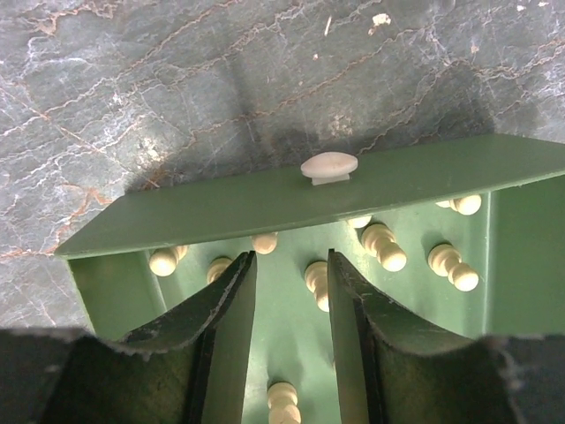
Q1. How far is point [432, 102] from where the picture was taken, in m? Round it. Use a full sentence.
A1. Measured from the camera, point [432, 102] is 0.18 m away.

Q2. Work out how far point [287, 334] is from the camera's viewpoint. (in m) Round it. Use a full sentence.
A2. The camera is separated from point [287, 334] by 0.21 m.

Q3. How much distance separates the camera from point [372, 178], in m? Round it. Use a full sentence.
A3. The camera is separated from point [372, 178] by 0.14 m.

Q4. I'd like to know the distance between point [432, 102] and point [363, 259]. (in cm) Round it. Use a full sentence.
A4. The segment joining point [432, 102] and point [363, 259] has a length of 8 cm.

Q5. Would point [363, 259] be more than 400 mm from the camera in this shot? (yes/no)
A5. No.

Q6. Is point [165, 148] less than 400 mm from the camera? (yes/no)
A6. Yes.

